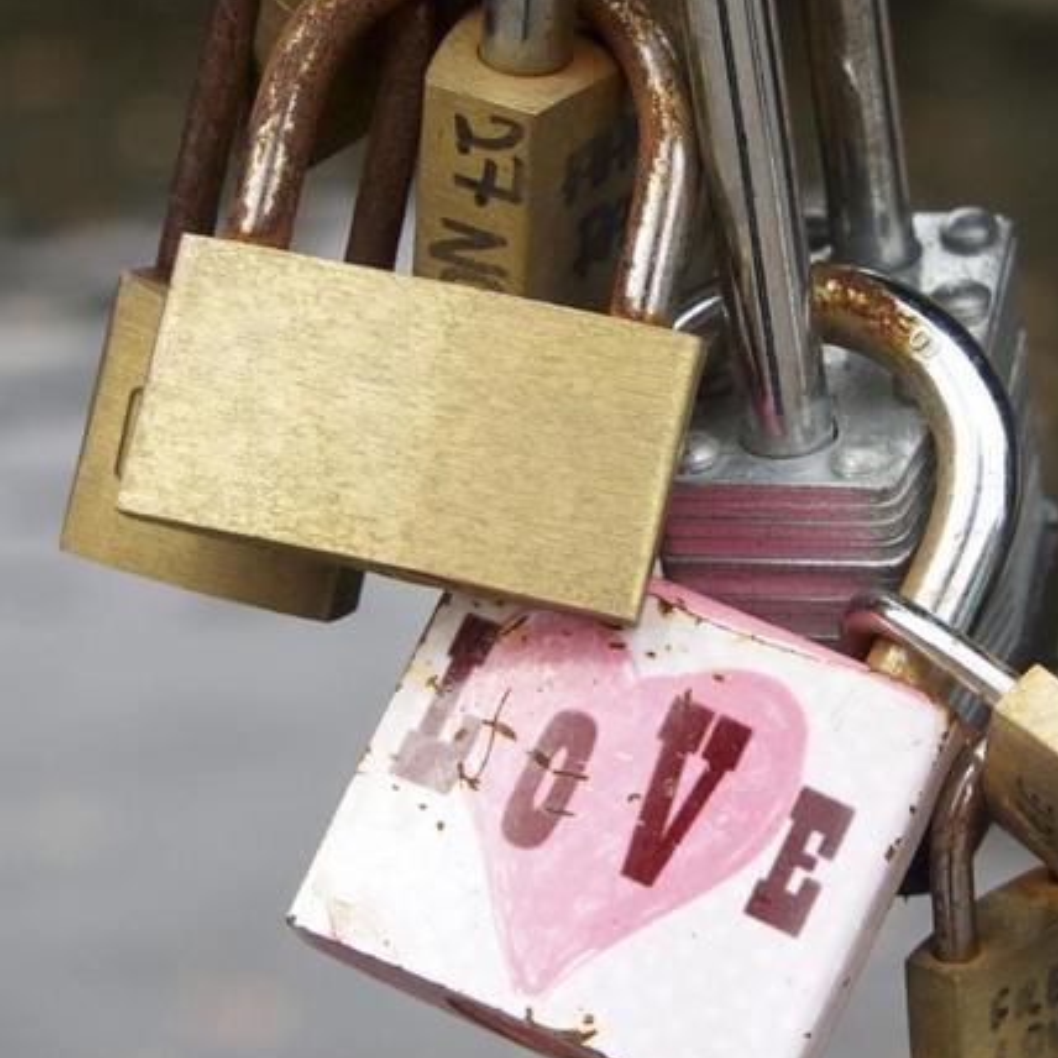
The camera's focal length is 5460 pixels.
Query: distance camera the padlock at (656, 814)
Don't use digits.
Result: Four hundred eighty-six millimetres.
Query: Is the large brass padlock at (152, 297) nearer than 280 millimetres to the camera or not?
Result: No.
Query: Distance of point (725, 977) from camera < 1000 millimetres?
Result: Yes.
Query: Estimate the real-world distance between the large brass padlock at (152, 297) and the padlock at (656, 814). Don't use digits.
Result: Eighty millimetres.
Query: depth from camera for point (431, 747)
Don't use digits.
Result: Four hundred ninety millimetres.
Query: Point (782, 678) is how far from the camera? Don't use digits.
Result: Four hundred eighty-eight millimetres.
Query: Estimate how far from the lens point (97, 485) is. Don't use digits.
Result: Five hundred thirty millimetres.
